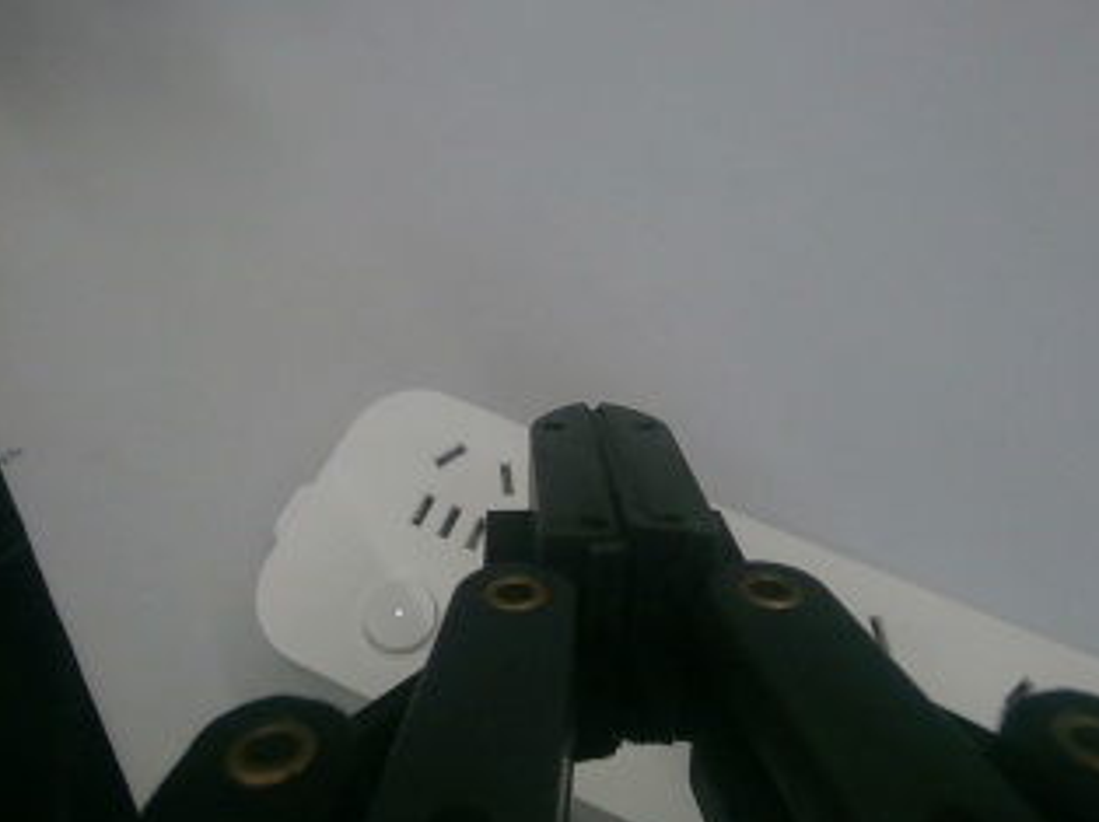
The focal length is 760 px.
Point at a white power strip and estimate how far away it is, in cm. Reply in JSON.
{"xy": [379, 533], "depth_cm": 16.2}
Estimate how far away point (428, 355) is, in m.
0.221
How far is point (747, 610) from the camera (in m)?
0.064
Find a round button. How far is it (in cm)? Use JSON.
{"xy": [400, 617], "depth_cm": 15.2}
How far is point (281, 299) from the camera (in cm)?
22.8
